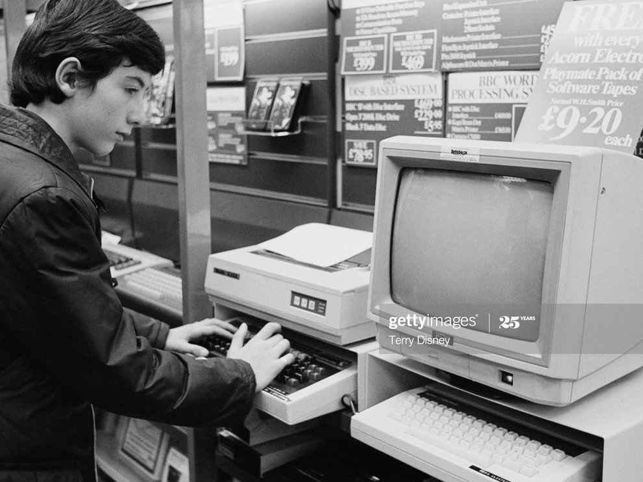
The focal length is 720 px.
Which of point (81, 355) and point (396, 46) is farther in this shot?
point (396, 46)

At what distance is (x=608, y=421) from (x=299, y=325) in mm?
740

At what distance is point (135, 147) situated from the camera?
3.58m

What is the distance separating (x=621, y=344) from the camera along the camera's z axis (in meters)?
1.36

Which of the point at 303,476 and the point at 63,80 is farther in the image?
the point at 303,476

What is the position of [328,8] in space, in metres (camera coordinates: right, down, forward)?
(0.03, -0.79, 2.46)

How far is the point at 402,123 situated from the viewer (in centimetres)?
231

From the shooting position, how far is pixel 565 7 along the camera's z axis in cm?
181

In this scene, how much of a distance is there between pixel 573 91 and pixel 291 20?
4.03ft

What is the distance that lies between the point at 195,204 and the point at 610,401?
3.90ft

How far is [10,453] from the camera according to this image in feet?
4.50

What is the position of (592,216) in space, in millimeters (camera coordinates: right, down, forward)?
(451, -40, 1219)

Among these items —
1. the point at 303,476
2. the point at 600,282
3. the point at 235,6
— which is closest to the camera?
the point at 600,282

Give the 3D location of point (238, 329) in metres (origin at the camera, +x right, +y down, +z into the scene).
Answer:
(-0.21, 0.22, 1.84)

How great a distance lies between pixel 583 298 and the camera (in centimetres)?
124

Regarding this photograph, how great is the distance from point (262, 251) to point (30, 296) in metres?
0.82

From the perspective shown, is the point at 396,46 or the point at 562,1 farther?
the point at 396,46

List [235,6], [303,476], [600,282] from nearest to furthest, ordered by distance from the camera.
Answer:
1. [600,282]
2. [303,476]
3. [235,6]

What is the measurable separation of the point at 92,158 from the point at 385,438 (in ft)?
10.1

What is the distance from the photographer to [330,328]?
1651mm

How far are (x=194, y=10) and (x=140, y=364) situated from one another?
1.03 metres

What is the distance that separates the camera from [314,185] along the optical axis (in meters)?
2.63

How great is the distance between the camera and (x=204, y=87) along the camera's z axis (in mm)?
1998
